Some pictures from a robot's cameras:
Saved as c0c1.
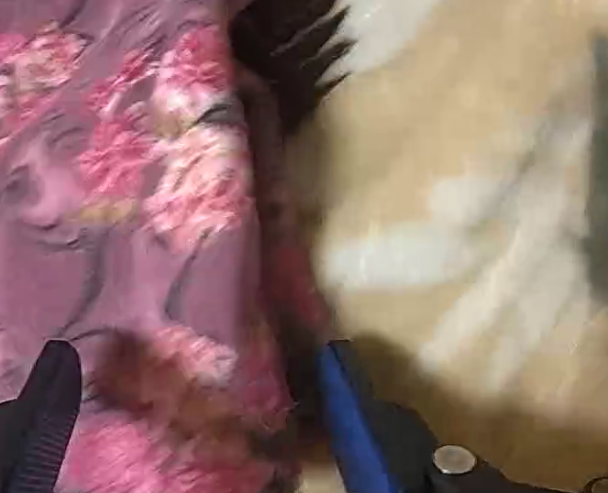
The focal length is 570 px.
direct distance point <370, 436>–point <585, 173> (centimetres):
6.3
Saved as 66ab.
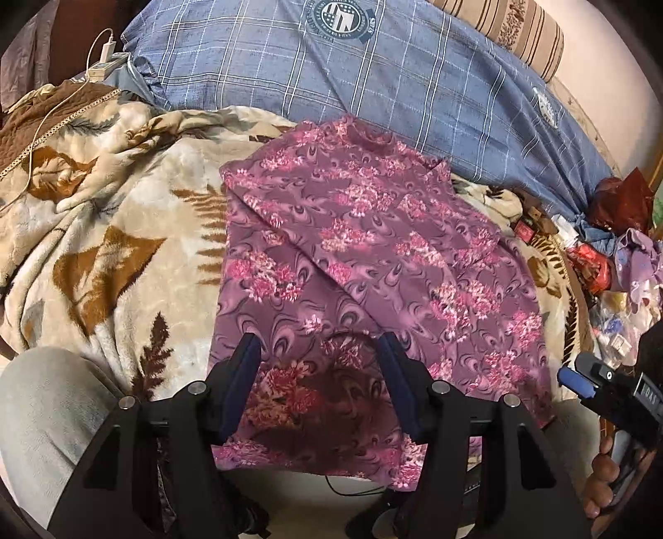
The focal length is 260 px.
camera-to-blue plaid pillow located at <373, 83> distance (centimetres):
40.0
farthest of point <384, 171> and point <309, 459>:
point <384, 171>
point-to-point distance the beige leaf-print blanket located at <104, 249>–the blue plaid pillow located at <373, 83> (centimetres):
52.0
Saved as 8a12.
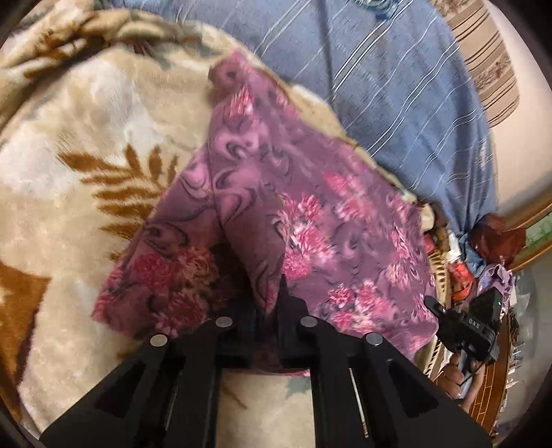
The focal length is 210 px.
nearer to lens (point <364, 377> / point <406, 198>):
point <364, 377>
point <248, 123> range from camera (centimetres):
14.2
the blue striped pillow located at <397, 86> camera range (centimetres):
28.2
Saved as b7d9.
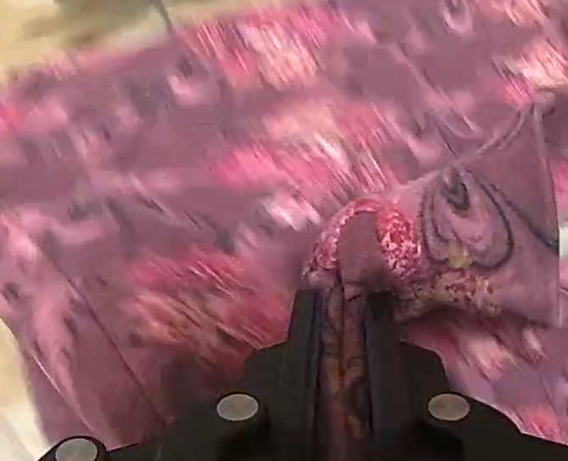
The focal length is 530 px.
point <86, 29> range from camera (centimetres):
28.7
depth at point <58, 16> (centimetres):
29.5
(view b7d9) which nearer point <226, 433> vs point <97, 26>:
point <226, 433>
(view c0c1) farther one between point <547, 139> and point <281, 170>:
point <281, 170>
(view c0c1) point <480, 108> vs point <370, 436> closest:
point <370, 436>
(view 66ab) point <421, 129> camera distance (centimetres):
44.2
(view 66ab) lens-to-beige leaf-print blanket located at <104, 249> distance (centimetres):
17.9
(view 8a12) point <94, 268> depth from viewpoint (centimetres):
7.8
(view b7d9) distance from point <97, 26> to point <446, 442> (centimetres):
30.2
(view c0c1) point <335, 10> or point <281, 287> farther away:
point <335, 10>
